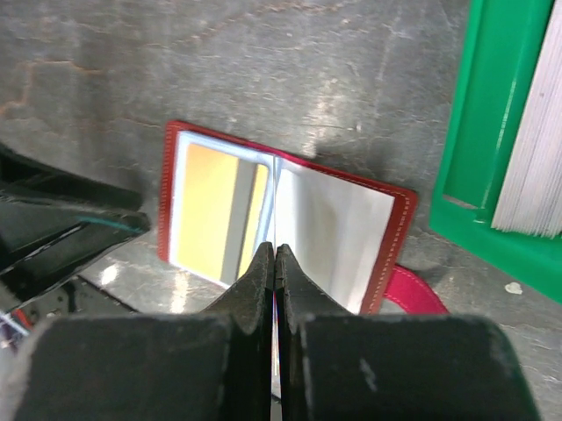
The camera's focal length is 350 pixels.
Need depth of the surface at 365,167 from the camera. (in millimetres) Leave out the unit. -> 181
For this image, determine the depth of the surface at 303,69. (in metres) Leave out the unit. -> 0.181
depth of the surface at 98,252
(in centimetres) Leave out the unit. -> 21.7
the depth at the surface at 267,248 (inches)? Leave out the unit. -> 5.5
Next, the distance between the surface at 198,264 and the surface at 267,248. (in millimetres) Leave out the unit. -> 110
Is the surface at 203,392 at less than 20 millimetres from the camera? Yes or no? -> no
